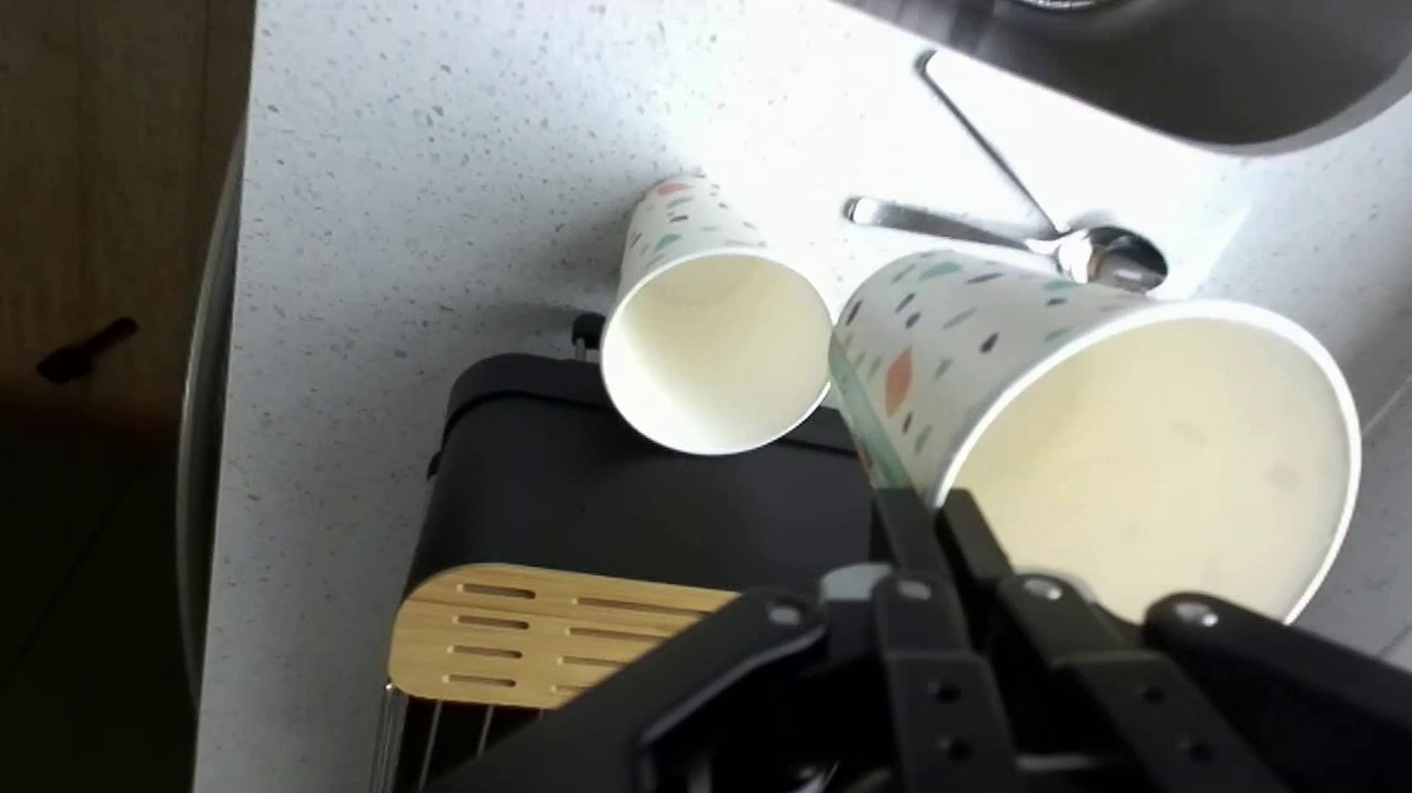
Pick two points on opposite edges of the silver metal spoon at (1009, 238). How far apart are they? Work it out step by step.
Actual size ≈ 16.0 cm
Opposite edges: (844, 210), (1166, 266)
Apparent size = √((1166 − 844)² + (266 − 210)²) = 327 px
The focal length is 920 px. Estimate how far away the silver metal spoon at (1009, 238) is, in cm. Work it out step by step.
Distance = focal length × actual size ÷ apparent size = 920 × 16.0 ÷ 327 = 45.0 cm
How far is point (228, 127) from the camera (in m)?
1.251
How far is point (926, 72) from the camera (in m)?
0.399
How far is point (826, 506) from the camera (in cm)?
35.8
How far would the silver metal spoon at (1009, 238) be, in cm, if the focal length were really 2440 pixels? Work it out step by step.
Distance = focal length × actual size ÷ apparent size = 2440 × 16.0 ÷ 327 = 119.4 cm
